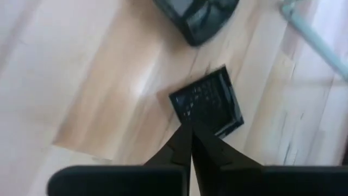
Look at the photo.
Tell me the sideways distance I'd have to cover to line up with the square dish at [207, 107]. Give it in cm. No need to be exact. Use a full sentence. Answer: The horizontal offset in the image from the tool tip to the square dish at [207, 107] is 2cm to the right.
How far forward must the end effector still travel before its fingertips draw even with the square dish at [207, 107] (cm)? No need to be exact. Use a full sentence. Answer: The approach-axis offset between the TCP and the square dish at [207, 107] is 6cm.
